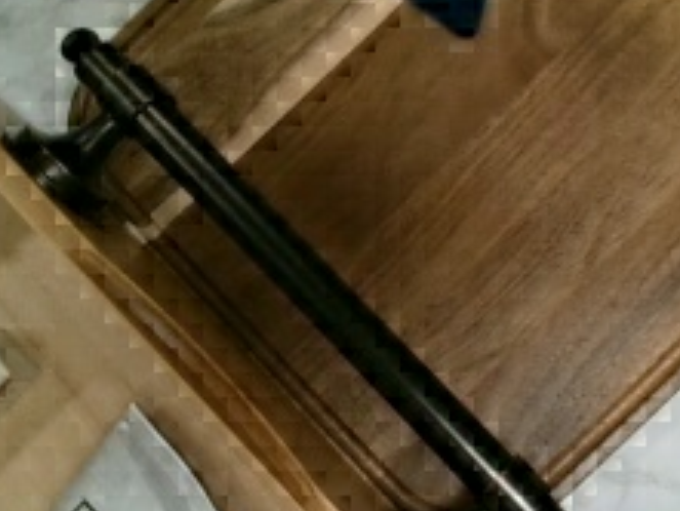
Prompt: From where this photo was taken, how far away is the black bar handle at pixel x=321, y=306?
Response: From the viewpoint of this photo, the black bar handle at pixel x=321, y=306 is 37.7 centimetres away.

Prompt: Is the separation between point x=287, y=383 and the camera under 100 centimetres?
Response: yes

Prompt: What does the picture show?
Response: A close view of a brown wooden board or tray with a dark metal bar handle mounted along one end.

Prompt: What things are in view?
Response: A wooden board or tray, a dark bar handle, a dark blue object at the top edge, and a pale grey item at the lower left.

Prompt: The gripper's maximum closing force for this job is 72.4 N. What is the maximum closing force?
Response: The maximum closing force is 72.4 N.

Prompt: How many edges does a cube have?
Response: Twelve edges

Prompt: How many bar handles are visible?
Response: Just one

Prompt: Report the depth value at point x=509, y=404.
Response: Point x=509, y=404 lies at roughly 43.0 centimetres from the camera.

Prompt: Give the depth of point x=509, y=90 relative to the camera.
Response: Point x=509, y=90 appears at a camera distance of 45.0 centimetres.

